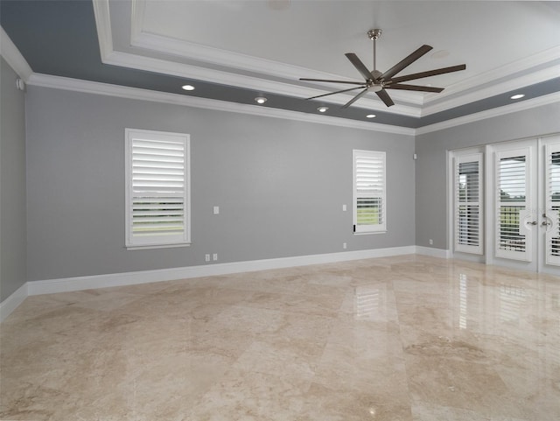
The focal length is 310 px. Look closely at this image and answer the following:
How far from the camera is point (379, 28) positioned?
11.7 ft

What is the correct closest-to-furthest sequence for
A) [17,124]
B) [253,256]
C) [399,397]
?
[399,397], [17,124], [253,256]

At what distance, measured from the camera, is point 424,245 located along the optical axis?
23.4 ft

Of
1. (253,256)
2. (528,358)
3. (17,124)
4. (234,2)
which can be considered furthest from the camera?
(253,256)

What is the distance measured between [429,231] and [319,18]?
5319 millimetres

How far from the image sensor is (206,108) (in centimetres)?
512

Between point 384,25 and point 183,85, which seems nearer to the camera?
point 384,25

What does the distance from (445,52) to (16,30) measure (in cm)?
490

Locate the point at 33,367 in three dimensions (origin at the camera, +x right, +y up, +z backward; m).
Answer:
(-1.82, -1.16, -2.30)

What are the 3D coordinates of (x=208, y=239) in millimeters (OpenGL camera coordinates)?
(-1180, -478, -5148)

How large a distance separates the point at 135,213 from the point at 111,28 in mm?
2401

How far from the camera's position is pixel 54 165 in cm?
421

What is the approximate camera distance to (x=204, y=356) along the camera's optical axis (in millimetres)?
2451

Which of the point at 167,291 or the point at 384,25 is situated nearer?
the point at 384,25

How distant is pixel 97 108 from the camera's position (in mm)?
4422

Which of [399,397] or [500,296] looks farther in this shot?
[500,296]

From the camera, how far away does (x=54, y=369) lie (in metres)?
2.27

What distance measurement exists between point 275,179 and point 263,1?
3041 millimetres

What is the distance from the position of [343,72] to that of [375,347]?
12.9 ft

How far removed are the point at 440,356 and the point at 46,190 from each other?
16.1 feet

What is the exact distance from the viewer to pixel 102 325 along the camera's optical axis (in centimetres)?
310

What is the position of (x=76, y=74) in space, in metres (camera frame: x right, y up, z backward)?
(-2.67, 1.78, -4.08)

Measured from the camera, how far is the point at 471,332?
9.39 ft
